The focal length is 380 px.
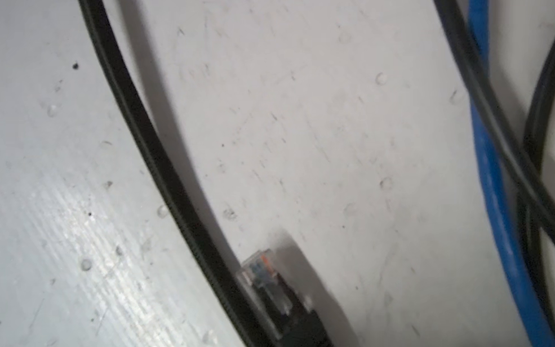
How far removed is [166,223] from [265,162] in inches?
1.43

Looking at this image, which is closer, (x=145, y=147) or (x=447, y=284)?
(x=447, y=284)

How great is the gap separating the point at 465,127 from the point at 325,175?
1.82 inches

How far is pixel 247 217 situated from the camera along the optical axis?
0.124 metres

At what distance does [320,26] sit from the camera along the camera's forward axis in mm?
125

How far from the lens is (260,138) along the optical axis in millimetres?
125

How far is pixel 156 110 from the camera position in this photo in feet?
0.440

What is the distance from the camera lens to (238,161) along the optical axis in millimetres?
126

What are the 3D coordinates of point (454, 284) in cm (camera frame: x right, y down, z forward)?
(5.4, 3.1, 10.7)

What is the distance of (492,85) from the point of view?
0.110 metres

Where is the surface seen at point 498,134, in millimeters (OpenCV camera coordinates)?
(63, -10, 98)

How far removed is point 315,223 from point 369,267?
21 mm

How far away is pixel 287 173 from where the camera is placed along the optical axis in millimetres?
122

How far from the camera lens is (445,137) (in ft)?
0.367

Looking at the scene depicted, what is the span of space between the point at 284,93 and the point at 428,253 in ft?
0.216

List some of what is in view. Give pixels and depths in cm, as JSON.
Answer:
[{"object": "loose black plug", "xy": [275, 295], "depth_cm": 11.0}]

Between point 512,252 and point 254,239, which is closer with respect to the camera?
point 512,252
